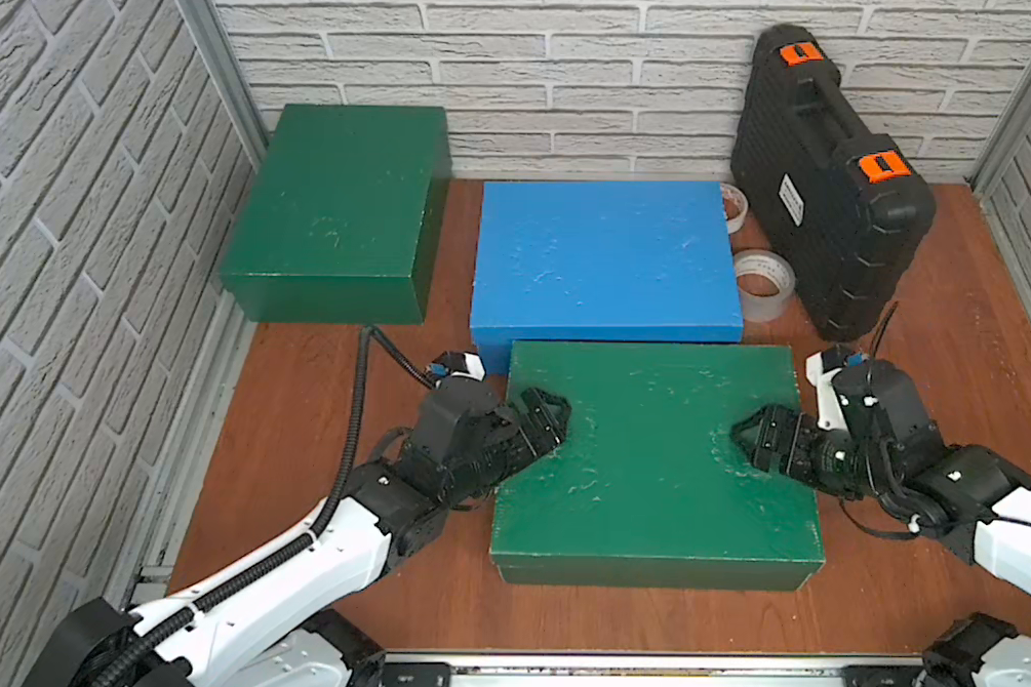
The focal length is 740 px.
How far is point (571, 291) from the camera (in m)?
0.94
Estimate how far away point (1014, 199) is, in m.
1.20
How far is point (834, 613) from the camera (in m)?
0.82
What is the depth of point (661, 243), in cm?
99.7
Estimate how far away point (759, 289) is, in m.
1.09
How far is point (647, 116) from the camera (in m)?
1.18
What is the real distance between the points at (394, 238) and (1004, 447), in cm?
83.5
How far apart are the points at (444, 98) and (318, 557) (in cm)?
77.3
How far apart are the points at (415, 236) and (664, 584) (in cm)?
53.5
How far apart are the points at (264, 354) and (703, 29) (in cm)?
76.8
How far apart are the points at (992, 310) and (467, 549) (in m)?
0.80
